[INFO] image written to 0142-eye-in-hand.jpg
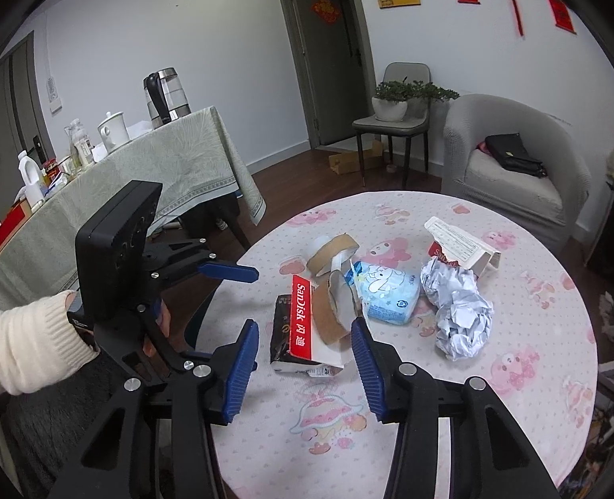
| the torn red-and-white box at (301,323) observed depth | 0.18 m |
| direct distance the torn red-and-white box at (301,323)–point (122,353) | 0.13 m |
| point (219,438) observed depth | 0.15 m |
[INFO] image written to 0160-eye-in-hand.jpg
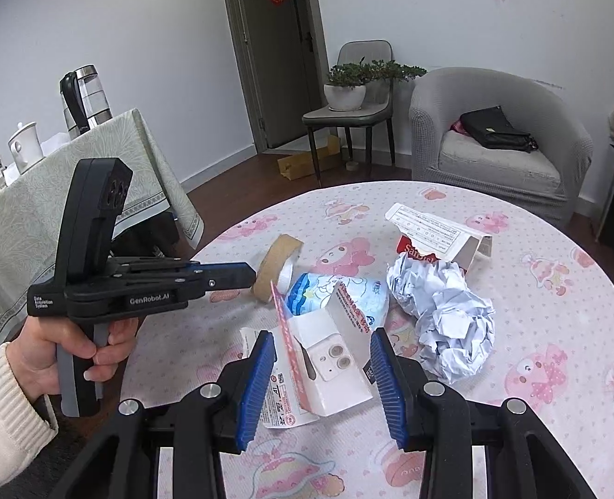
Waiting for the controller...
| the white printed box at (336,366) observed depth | 0.14 m |
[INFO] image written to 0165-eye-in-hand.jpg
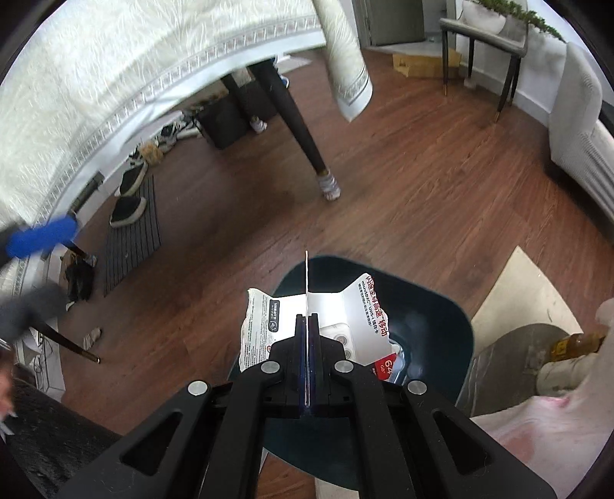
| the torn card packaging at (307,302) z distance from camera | 0.15 m |
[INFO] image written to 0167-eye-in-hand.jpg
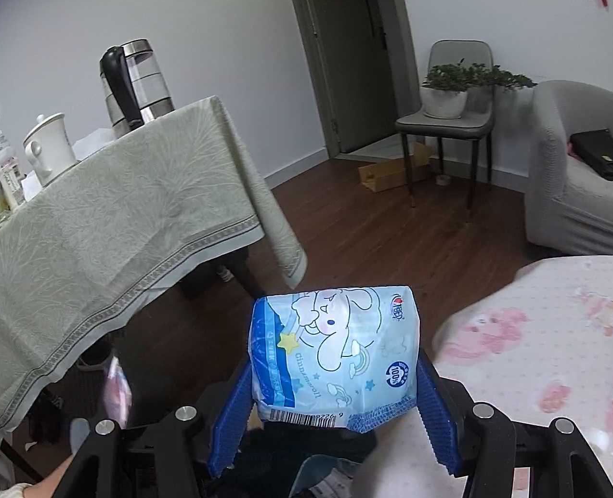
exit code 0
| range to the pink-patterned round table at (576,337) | 0.15 m |
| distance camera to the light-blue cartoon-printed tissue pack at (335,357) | 0.10 m |
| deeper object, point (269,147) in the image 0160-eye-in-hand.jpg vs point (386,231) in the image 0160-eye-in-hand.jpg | point (269,147) in the image 0160-eye-in-hand.jpg |
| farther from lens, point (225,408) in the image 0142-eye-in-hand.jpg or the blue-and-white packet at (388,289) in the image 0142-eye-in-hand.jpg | the blue-and-white packet at (388,289) in the image 0142-eye-in-hand.jpg |
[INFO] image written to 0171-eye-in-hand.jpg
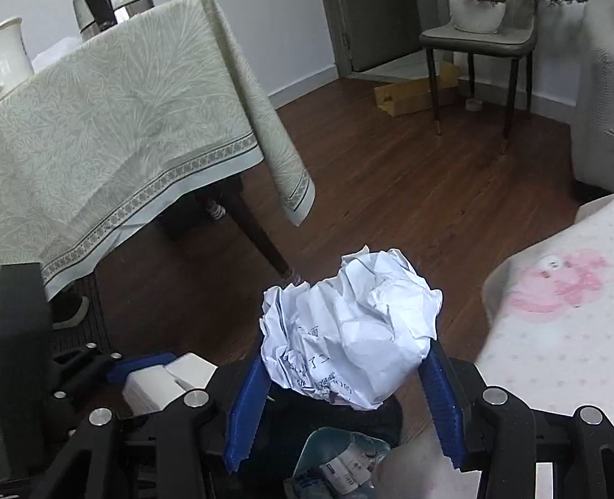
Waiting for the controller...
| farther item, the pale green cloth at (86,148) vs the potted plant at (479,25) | the potted plant |
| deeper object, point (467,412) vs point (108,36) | point (108,36) |
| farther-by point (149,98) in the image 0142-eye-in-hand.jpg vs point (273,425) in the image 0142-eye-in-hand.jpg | 0.41 m |
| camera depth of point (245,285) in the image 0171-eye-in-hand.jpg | 0.96 m |
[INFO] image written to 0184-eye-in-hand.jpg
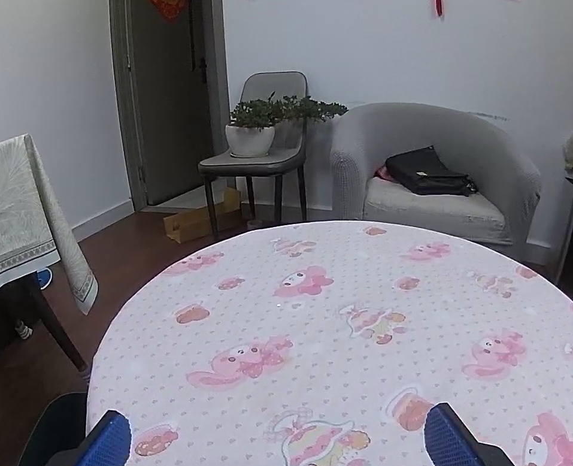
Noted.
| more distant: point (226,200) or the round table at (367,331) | point (226,200) |
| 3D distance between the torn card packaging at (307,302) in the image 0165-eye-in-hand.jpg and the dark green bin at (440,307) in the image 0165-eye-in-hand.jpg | 0.17 m |
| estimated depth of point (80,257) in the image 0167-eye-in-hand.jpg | 0.38 m |
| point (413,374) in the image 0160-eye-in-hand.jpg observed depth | 0.08 m |
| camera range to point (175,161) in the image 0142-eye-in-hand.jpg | 0.62 m |
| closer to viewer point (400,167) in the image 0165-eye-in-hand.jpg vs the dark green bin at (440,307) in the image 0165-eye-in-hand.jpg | the dark green bin at (440,307) in the image 0165-eye-in-hand.jpg |
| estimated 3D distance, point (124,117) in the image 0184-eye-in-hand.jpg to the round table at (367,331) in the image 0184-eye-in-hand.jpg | 2.49 m |
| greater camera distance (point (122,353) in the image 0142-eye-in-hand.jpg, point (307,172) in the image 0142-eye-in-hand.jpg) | point (307,172) in the image 0142-eye-in-hand.jpg |
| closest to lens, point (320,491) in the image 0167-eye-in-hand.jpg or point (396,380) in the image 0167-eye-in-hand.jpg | point (396,380) in the image 0167-eye-in-hand.jpg |
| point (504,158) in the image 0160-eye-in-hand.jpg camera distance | 0.81 m |
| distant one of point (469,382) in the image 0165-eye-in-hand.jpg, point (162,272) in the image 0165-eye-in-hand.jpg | point (162,272) in the image 0165-eye-in-hand.jpg |
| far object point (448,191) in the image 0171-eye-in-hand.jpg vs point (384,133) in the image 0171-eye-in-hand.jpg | point (384,133) in the image 0171-eye-in-hand.jpg |
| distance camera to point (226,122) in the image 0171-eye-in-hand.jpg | 0.46 m |
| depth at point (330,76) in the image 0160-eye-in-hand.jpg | 1.21 m |
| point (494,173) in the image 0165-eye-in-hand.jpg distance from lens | 0.57 m |
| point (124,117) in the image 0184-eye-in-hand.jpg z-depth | 2.29 m |
